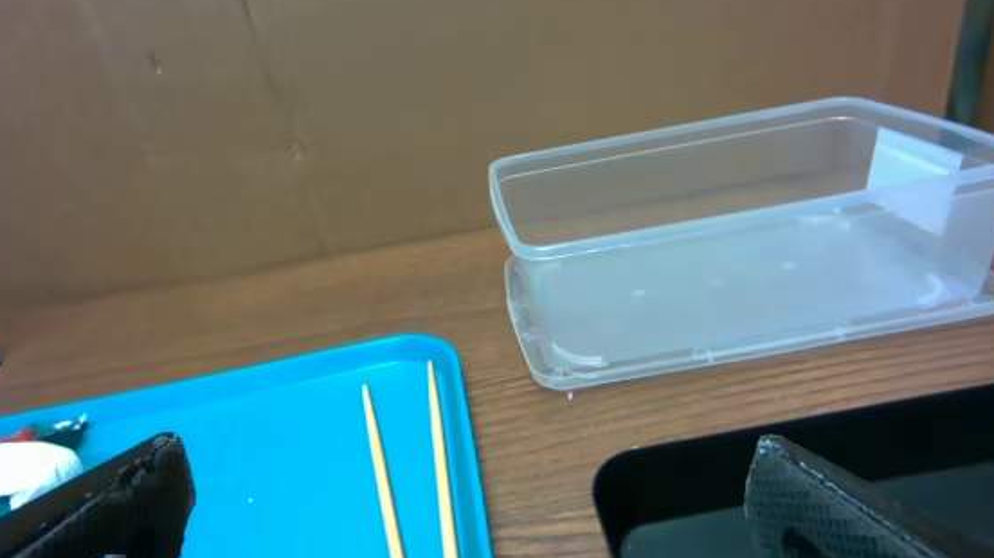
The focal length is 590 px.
- where's the white tissue wad at 17,470 from the tool tip, lateral vertical and depth
- Left: 0.273 m, down: 0.195 m and forward: 0.189 m
- How far away from the viewer does the black tray at 949,449 sit?
- 0.275 m
- What side-to-side motion aligns the claw with the black tray at 949,449?
- Right: 0.229 m
